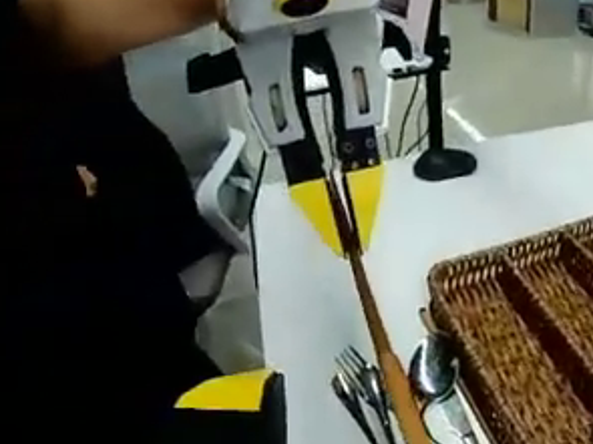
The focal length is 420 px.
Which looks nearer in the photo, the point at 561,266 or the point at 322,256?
the point at 561,266

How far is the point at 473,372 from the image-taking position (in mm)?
322

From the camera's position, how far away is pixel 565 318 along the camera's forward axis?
0.358m

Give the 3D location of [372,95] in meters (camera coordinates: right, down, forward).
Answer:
(0.040, -0.070, 0.225)

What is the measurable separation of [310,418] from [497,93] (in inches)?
121.10

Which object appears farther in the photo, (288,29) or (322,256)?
(322,256)

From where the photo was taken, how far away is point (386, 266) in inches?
19.59

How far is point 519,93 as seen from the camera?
2.743 metres

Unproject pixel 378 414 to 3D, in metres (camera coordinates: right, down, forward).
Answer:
(0.062, 0.169, 0.340)

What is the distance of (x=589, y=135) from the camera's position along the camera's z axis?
642 millimetres

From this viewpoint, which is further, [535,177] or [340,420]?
[535,177]

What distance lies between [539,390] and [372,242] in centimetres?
28.6

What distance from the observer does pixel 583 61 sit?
320.8 centimetres

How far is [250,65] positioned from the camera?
0.225m

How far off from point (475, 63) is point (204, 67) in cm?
383.5

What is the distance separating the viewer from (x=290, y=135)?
0.229 meters

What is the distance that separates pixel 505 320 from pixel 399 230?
0.204 metres
